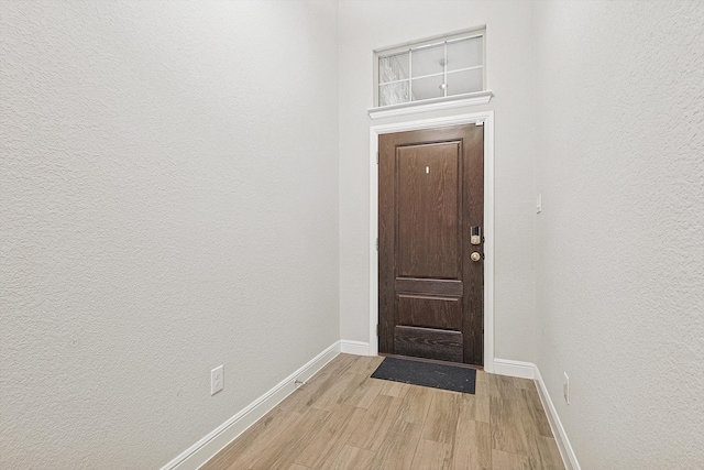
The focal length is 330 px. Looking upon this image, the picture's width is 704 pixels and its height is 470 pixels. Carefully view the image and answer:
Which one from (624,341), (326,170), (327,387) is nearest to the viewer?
(624,341)

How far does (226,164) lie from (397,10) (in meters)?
2.22

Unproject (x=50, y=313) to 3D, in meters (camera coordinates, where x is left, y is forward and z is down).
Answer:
(0.91, 0.99, 0.23)

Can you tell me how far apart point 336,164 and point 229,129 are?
1348 mm

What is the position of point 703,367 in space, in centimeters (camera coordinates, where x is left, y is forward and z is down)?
(-61, 57, 23)

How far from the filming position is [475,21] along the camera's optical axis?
2.63m

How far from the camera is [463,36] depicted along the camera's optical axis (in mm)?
2729

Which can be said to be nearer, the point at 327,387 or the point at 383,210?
the point at 327,387

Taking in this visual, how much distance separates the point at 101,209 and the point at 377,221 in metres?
2.09

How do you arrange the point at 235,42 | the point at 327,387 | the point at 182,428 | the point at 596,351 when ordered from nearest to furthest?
the point at 596,351, the point at 182,428, the point at 235,42, the point at 327,387

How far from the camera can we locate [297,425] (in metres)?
1.82

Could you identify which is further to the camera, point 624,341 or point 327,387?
point 327,387

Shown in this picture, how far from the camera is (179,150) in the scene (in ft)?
4.68

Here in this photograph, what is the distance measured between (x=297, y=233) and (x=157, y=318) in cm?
113

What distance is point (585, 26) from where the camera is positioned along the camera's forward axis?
1.22 m

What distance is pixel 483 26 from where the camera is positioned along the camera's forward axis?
8.62ft

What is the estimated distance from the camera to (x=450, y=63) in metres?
2.80

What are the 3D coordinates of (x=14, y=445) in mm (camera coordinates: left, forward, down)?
(929, 908, 579)

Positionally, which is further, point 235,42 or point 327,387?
point 327,387

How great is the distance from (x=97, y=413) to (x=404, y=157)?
250 cm

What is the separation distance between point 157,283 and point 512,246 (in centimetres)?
235

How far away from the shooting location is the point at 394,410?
6.51 feet

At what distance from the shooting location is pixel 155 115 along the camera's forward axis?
1320 mm
